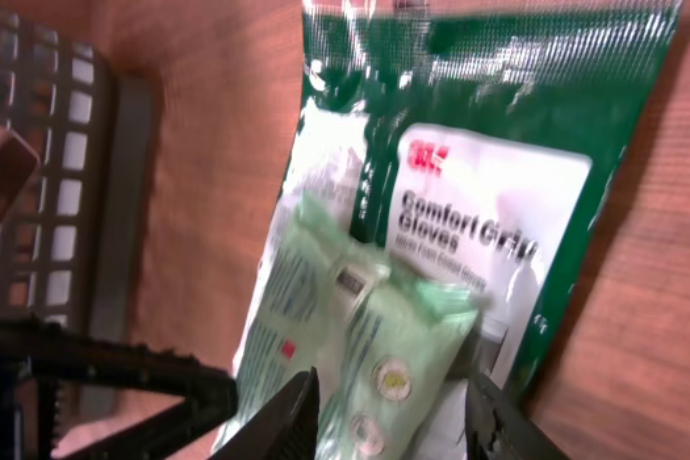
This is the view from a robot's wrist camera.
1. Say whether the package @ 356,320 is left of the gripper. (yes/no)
yes
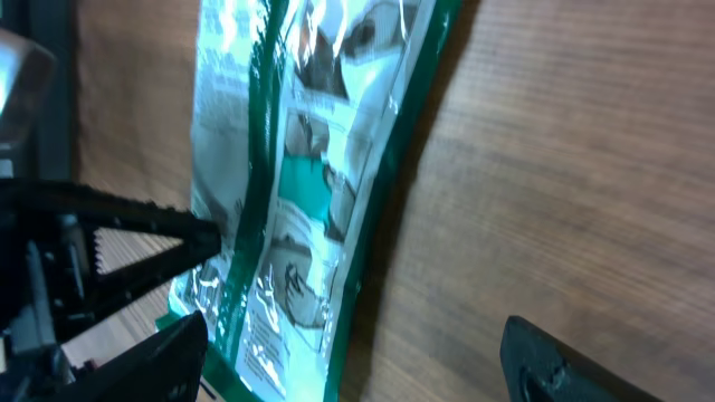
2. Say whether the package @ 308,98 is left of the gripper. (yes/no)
yes
